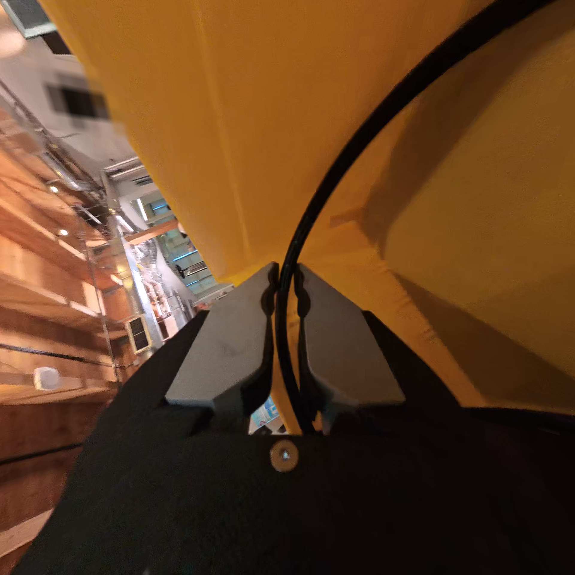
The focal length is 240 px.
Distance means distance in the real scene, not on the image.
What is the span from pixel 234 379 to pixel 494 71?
0.116m

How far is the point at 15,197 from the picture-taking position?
4102 millimetres

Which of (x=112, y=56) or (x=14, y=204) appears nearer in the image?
(x=112, y=56)

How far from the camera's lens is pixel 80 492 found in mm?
48

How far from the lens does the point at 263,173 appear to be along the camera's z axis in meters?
0.093

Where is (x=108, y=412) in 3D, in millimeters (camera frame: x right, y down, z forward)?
(-45, 32, 61)

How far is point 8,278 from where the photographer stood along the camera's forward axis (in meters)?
2.740

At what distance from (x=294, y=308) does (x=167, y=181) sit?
0.094 meters

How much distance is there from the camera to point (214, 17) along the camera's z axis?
0.049 m

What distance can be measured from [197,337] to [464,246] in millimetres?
112

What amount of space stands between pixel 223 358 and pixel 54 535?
4.5cm

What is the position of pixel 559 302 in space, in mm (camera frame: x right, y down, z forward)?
(89, 5, 79)

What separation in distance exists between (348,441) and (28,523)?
327.4cm

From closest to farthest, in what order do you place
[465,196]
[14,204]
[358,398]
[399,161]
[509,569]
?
1. [509,569]
2. [358,398]
3. [465,196]
4. [399,161]
5. [14,204]

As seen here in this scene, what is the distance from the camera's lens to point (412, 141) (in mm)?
102

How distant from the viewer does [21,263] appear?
3525 millimetres

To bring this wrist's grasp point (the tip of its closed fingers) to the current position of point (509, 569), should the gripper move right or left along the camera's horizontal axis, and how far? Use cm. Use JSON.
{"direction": "right", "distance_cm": 3.5}

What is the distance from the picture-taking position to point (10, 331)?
289.7 cm

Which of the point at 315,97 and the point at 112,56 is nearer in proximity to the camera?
the point at 112,56

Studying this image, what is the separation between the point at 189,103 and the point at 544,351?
143mm

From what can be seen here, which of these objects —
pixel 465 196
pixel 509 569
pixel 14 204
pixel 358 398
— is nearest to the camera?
pixel 509 569

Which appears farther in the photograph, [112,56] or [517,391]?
[517,391]

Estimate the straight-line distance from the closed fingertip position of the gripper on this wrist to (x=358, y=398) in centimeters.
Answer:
10.1

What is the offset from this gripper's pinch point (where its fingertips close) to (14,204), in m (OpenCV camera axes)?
(-4.518, -1.361, 3.841)

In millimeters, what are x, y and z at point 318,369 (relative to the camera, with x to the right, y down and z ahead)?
(9, 25, 72)

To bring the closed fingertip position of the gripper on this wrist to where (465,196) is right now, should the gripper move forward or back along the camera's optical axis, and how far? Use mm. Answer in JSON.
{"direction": "back", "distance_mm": 61}

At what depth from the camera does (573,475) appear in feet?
0.311
